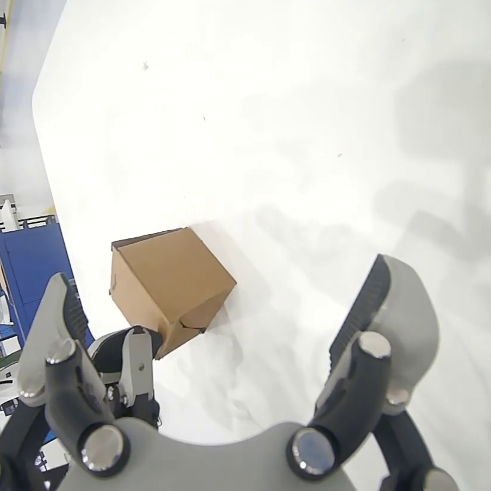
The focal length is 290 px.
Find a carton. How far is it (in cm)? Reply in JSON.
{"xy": [166, 288], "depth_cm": 23.5}
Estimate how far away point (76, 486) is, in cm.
5.2
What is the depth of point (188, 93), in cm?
24.9
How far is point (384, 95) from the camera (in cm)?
14.3
